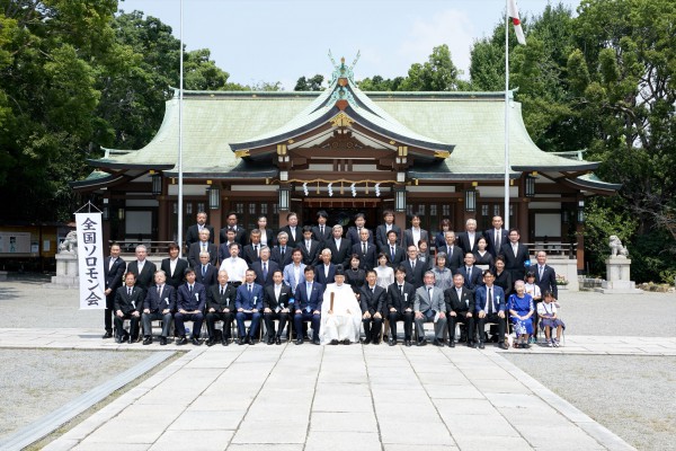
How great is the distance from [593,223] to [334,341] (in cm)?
2051

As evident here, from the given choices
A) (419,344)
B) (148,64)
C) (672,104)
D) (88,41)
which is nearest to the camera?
(419,344)

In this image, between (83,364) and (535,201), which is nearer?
(83,364)

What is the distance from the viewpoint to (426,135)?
2627 cm

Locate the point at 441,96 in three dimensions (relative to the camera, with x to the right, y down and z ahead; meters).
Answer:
(4.23, -5.29, 28.45)

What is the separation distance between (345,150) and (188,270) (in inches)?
452

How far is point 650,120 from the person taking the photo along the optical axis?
29062mm

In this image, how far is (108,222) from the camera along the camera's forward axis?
25.1m

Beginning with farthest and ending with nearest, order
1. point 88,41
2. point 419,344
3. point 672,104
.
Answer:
1. point 672,104
2. point 88,41
3. point 419,344

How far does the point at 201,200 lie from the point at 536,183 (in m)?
12.0

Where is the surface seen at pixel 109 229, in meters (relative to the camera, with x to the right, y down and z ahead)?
(-8.51, 0.15, 25.89)

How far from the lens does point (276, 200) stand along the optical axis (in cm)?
2395

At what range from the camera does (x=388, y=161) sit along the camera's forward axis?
22406mm

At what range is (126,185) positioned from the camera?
83.1 ft

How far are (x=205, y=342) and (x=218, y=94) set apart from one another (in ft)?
61.5

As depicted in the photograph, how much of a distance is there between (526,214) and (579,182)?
2.52 m

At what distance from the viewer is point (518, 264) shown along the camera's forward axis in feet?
39.9

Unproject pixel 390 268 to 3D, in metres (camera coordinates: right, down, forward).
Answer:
(0.90, 0.75, 11.93)

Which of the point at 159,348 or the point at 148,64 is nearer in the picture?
the point at 159,348

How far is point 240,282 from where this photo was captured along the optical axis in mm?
12078

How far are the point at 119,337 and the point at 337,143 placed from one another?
12405 millimetres

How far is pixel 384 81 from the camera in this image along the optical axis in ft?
170

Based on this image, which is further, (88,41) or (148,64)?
(148,64)
